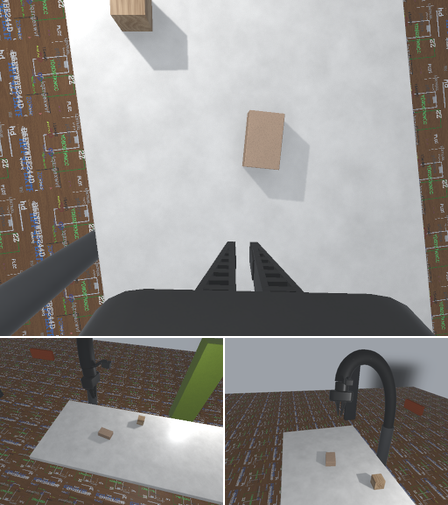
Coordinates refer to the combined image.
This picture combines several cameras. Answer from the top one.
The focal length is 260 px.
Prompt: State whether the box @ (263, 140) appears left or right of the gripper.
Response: right

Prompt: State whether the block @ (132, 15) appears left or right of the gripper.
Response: left

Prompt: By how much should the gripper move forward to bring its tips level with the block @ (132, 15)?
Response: 0.21 meters

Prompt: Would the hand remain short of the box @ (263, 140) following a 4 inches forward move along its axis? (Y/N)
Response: Y

